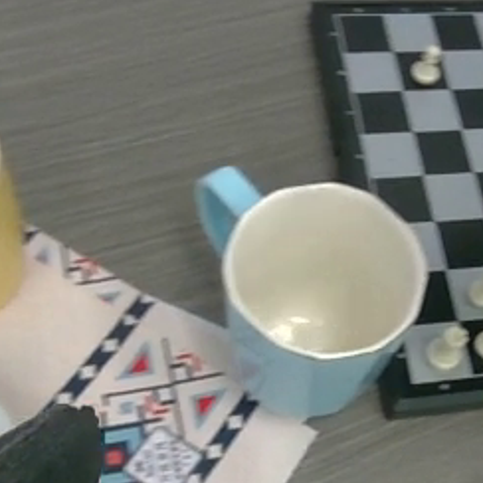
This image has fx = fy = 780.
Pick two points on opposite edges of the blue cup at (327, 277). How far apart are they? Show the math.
Real size ≈ 8.4 cm
Edges: (226, 302), (423, 254)
Size in pixels = sqrt((423 - 226)^2 + (302 - 254)^2) = 203 px
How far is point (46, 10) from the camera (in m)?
0.491
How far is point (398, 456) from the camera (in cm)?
40.7
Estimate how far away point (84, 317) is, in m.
0.410
